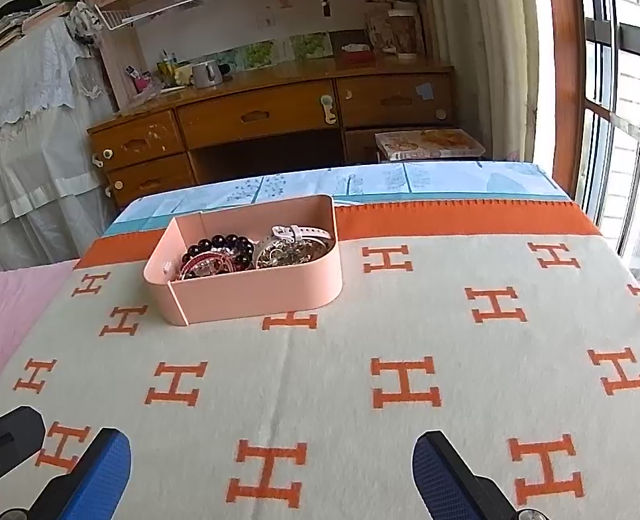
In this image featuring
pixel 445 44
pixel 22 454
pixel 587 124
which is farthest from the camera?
pixel 445 44

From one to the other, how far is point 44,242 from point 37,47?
31.54 inches

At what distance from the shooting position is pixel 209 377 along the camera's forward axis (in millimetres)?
294

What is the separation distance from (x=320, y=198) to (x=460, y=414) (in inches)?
10.25

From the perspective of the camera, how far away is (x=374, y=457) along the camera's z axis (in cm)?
22.2

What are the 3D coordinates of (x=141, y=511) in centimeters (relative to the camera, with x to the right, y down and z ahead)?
(-11.1, 15.6, 20.2)

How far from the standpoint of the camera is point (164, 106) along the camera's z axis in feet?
3.819

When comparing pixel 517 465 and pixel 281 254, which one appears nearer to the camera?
pixel 517 465

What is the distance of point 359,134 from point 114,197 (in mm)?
904

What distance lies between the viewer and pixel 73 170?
1267mm

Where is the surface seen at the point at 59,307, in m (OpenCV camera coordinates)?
(-0.313, 0.046, 0.417)

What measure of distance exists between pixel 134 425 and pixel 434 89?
1.137 metres

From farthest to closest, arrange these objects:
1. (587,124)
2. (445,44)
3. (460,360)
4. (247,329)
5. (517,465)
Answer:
1. (445,44)
2. (587,124)
3. (247,329)
4. (460,360)
5. (517,465)

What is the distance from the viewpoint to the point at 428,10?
1177mm

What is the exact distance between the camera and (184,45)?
151.0 cm

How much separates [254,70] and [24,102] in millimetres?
900

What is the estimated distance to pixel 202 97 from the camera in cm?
114.8

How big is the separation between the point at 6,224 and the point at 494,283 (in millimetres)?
1703

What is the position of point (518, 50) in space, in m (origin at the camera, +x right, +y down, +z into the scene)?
(0.364, -0.394, 0.604)

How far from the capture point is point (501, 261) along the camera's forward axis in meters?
0.368

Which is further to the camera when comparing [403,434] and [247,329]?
[247,329]

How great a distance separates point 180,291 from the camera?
33.0 centimetres

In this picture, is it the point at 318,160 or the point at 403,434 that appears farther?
the point at 318,160
